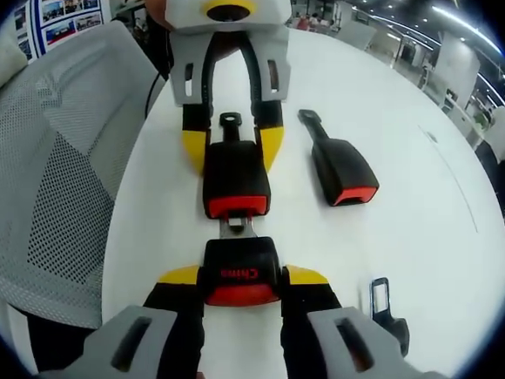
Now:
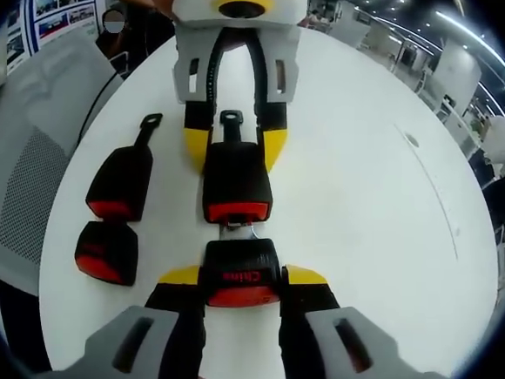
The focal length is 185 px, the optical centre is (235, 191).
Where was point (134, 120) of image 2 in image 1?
hidden
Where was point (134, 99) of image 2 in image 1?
hidden
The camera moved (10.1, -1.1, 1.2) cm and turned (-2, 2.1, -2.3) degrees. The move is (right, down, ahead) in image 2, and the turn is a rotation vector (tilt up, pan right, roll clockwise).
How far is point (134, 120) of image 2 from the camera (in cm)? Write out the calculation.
In image 1: hidden, so can't triangulate
Estimated depth ≈ 23.0 cm
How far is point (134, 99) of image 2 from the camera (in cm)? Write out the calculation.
In image 1: hidden, so can't triangulate
Estimated depth ≈ 26.7 cm
